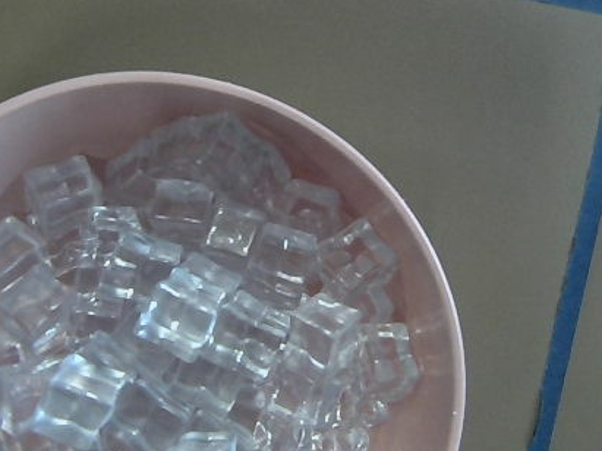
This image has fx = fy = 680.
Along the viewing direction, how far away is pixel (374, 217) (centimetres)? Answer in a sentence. The camera sees pixel (374, 217) at a depth of 24.6cm.
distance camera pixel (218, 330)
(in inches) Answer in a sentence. The camera sees pixel (218, 330) at a depth of 10.0in.
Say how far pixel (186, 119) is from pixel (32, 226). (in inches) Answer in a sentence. Measured in 3D, the distance from pixel (186, 119) to pixel (32, 226) is 3.1in.
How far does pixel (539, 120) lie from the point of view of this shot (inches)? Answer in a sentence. From the lens, pixel (539, 120) is about 11.9in away.
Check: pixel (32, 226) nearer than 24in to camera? yes
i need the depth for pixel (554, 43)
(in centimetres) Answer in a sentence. Pixel (554, 43) lies at roughly 29.9cm from the camera.
